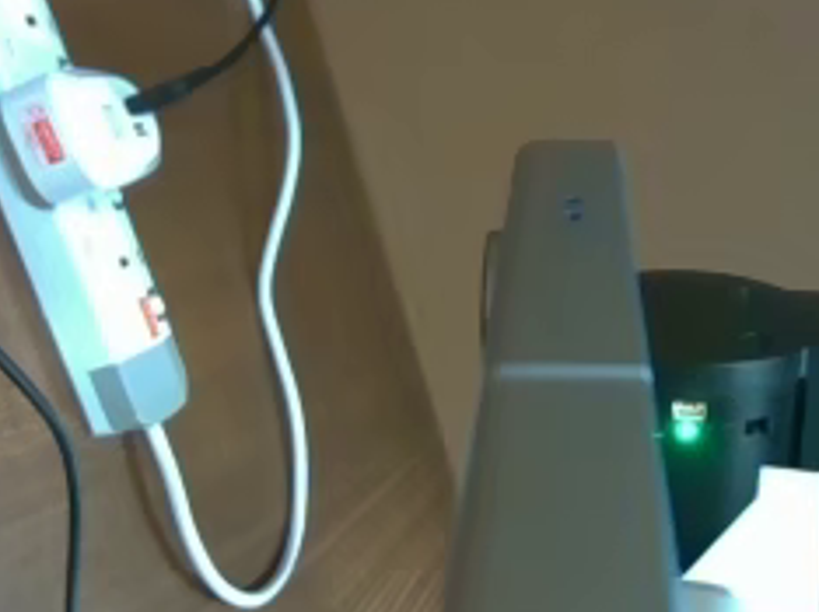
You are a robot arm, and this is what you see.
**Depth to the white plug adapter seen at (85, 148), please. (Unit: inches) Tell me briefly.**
Approximately 17.4 inches.

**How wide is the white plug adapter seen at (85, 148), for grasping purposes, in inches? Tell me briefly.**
Approximately 1.8 inches.

